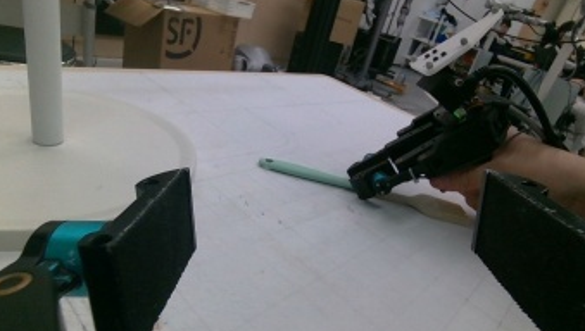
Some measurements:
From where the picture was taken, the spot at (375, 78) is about 374 cm away.
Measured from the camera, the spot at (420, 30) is 452 cm away.
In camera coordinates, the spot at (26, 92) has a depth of 33 cm.
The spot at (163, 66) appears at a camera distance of 177 cm.
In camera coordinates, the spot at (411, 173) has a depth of 32 cm.
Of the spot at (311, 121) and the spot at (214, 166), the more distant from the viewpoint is the spot at (311, 121).
